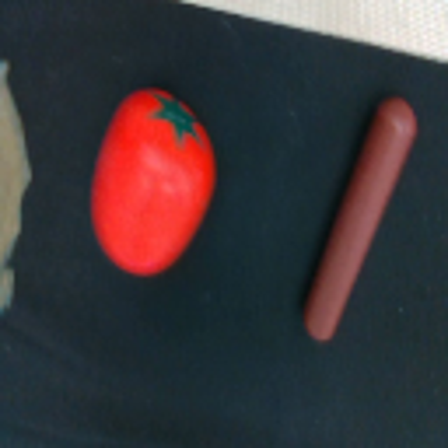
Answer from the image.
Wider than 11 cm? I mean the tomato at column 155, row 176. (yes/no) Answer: no
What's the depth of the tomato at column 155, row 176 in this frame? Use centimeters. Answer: ~18.3 cm
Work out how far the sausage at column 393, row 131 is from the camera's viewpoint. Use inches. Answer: ~7.9 in
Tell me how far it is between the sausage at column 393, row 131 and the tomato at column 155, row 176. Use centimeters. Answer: ~11.2 cm
